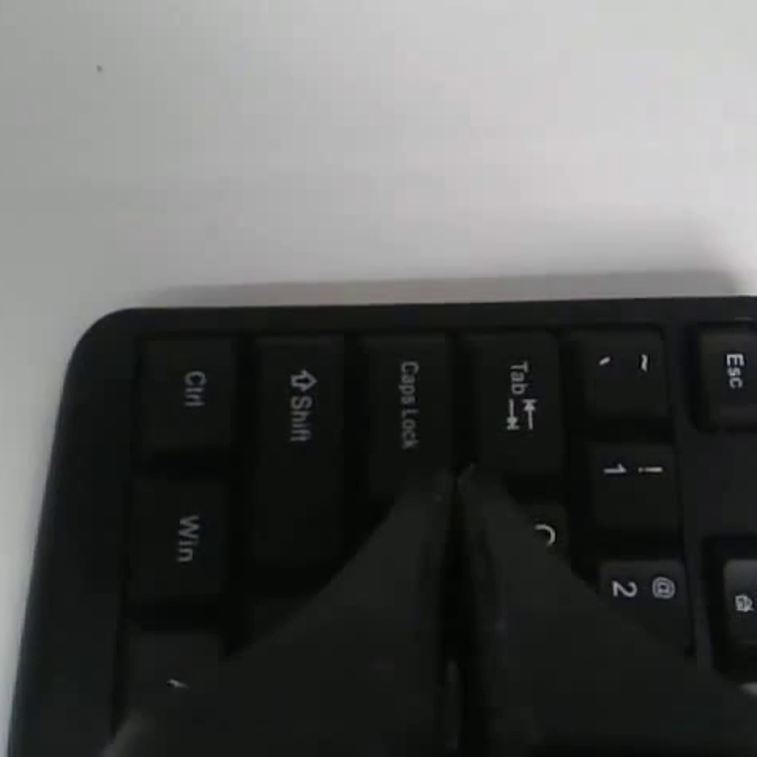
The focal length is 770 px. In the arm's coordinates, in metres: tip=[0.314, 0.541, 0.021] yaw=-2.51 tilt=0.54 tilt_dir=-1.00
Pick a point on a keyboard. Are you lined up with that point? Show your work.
Keyboard: at (235, 445)
Where the gripper would land: (443, 551)
Offset right in the image ≈ -0.037 m
Offset up in the image ≈ 0.019 m
Image right, in the arm's axes = (cos(yaw), sin(yaw)) = (cos(-2.51), sin(-2.51)) = (-0.807, -0.590)
Image up, in the arm's axes = (-sin(yaw), cos(yaw)) = (0.590, -0.807)
Move = offset right × image right + offset up × image up = -0.037 × (-0.807, -0.590) + 0.019 × (0.590, -0.807) = (0.041, 0.006) m
Goal = tip + move = (0.314, 0.541) + (0.041, 0.006) = (0.355, 0.547) m
Distance to move = √(0.041² + 0.006²) = 0.041 m
Lined up (within 0.02 m)? 0.041 ≥ 0.02, so no
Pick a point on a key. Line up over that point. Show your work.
Key: at (516, 366)
Where the gripper would land: (443, 551)
Offset right in the image ≈ 0.012 m
Offset up in the image ≈ 0.033 m
Image right, in the arm's axes = (cos(yaw), sin(yaw)) = (cos(-2.51), sin(-2.51)) = (-0.807, -0.590)
Image up, in the arm's axes = (-sin(yaw), cos(yaw)) = (0.590, -0.807)
Move = offset right × image right + offset up × image up = 0.012 × (-0.807, -0.590) + 0.033 × (0.590, -0.807) = (0.010, -0.034) m
Goal = tip + move = (0.314, 0.541) + (0.010, -0.034) = (0.324, 0.507) m
Distance to move = √(0.010² + (-0.034)²) = 0.035 m
Lined up already (within 0.02 m)? 0.035 ≥ 0.02, so no
